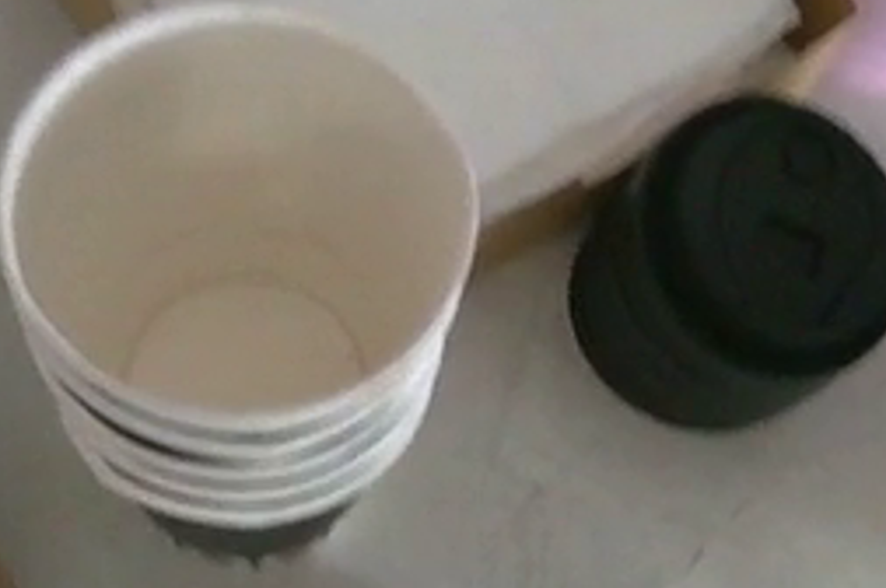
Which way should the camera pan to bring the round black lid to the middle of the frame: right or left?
Right.
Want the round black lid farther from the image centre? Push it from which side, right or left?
Left.
